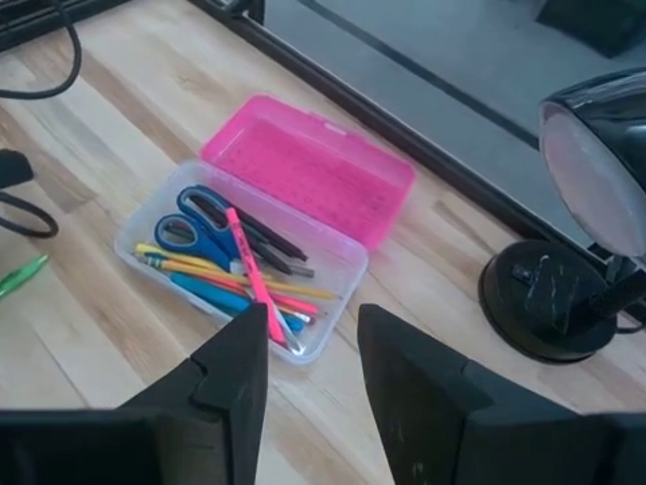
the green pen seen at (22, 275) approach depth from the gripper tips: 279 millimeters
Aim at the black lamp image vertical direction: Up
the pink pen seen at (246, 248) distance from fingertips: 311 millimeters
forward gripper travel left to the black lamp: 129 millimeters
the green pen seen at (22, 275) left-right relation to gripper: Left
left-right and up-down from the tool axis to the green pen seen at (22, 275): Left 249 millimeters, down 116 millimeters
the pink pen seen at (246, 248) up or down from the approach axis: Down
